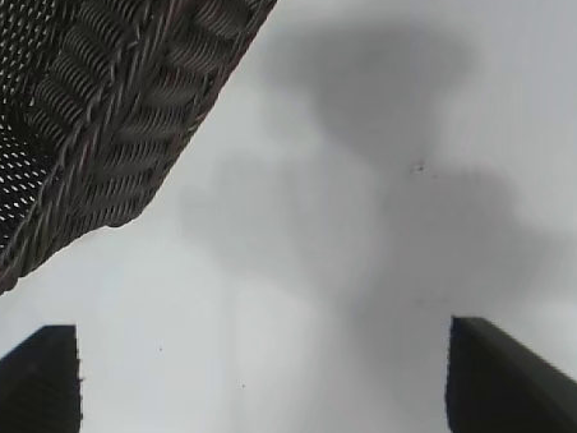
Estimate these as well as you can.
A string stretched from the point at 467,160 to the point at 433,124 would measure 2.0 centimeters.
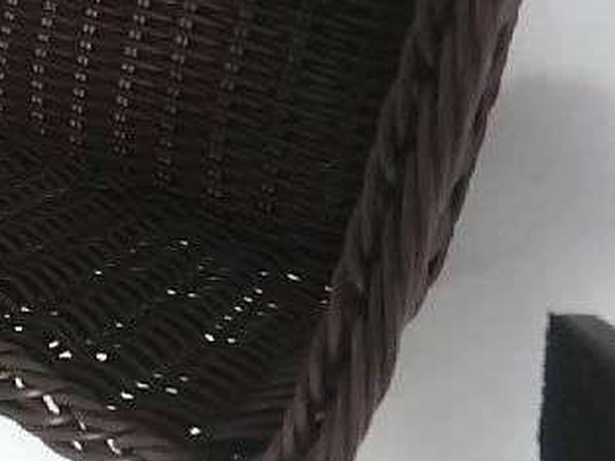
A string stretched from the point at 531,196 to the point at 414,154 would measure 10.5 centimeters.
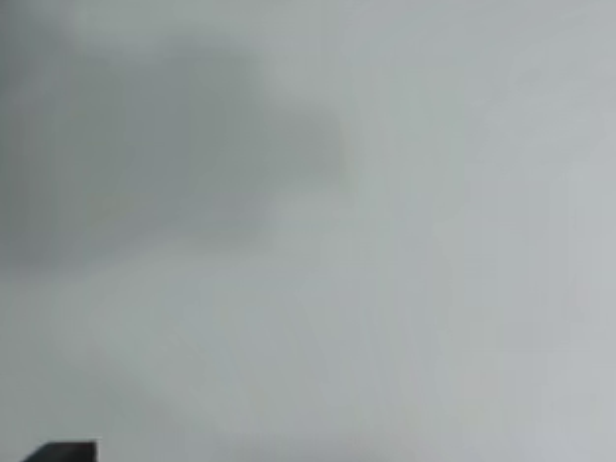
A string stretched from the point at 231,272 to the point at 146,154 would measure 4.4 centimeters.
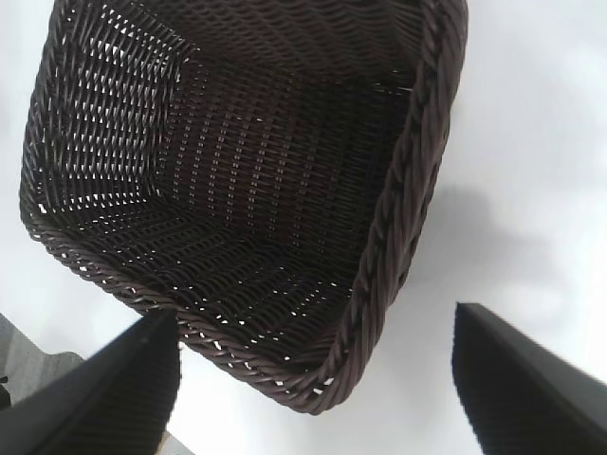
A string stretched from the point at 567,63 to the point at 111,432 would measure 24.5 centimeters.
